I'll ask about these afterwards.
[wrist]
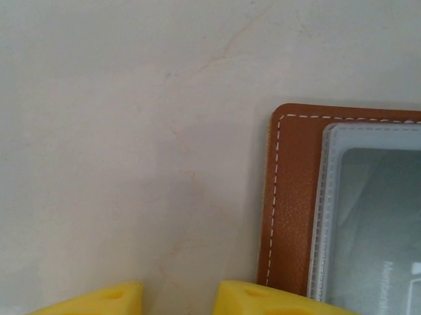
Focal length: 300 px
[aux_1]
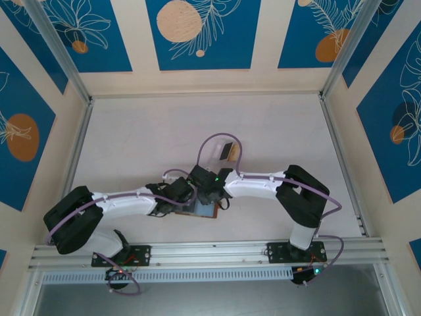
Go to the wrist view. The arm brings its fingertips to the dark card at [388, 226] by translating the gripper 5.2 centimeters right, 2.7 centimeters up and 0.4 centimeters back.
